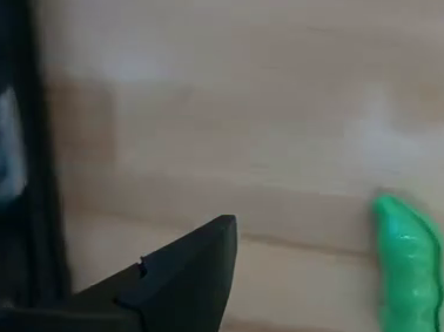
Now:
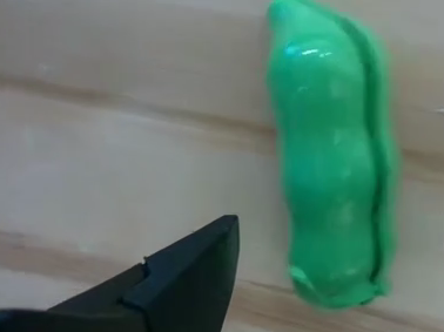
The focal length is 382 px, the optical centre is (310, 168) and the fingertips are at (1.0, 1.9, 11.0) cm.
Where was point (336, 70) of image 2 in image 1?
[418, 245]
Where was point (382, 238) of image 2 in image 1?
[439, 322]
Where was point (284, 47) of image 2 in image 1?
[390, 232]
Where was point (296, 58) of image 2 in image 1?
[397, 240]
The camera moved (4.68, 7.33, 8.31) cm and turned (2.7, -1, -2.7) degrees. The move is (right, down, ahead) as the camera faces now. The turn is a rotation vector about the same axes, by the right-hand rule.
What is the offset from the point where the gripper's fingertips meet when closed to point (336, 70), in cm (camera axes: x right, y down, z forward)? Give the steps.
Match in image 1: (418, 245)
Lens distortion: small
Without the rotation = (418, 245) rotated by (-2.7, 1, 2.7) degrees = (422, 270)
Parallax in y = 270 - 70 = 200 px
Pixels from centre = 270 - 168 = 102 px
Depth = (focal length · move down - pixels from centre · move ahead) / parallax = (382 · 7.33 - 102 · 8.31) / 200 = (2800.06 - 847.62) / 200 = 1952.44 / 200 = 9.8 cm
Right of the camera = (x - centre x) · depth / focal length = (336 - 310) · 9.8 / 382 = 0.7 cm
Down from the camera = (y - centre y) · depth / focal length = (70 - 168) · 9.8 / 382 = -2.5 cm
From the fingertips = (right, down, depth) - fingertips = (0.7, -2.5, 9.8) - (1.0, 1.9, 11.0) = (-0.3, -4.4, -1.2) cm
Between the fingers? no
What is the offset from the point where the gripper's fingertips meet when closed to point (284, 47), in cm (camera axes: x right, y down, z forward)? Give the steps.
Match in image 1: (390, 232)
Lens distortion: small
Without the rotation = (390, 232) rotated by (-2.7, 1, 2.7) degrees = (394, 255)
Parallax in y = 255 - 47 = 208 px
Pixels from centre = 255 - 168 = 87 px
Depth = (focal length · move down - pixels from centre · move ahead) / parallax = (382 · 7.33 - 87 · 8.31) / 208 = (2800.06 - 722.97) / 208 = 2077.09 / 208 = 10.0 cm
Right of the camera = (x - centre x) · depth / focal length = (284 - 310) · 10.0 / 382 = -0.7 cm
Down from the camera = (y - centre y) · depth / focal length = (47 - 168) · 10.0 / 382 = -3.2 cm
From the fingertips = (right, down, depth) - fingertips = (-0.7, -3.2, 10.0) - (1.0, 1.9, 11.0) = (-1.7, -5.1, -1.0) cm
Between the fingers? no
